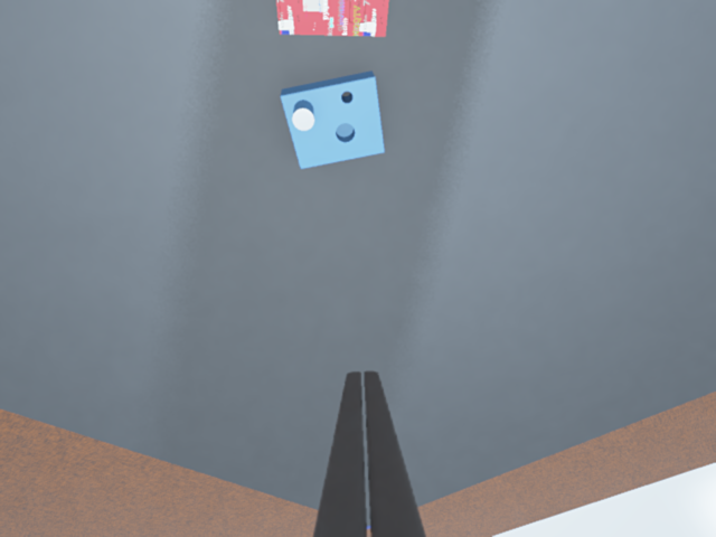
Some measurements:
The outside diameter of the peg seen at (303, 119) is 15 mm.
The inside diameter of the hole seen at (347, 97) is 9 mm.
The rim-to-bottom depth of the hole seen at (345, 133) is 12 mm.
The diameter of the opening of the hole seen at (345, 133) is 15 mm.
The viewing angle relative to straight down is 40 deg.
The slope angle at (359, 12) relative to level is 10 deg.
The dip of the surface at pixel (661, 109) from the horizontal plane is 0 deg.
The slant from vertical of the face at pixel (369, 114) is 90 deg.
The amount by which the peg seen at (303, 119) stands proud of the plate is 21 mm.
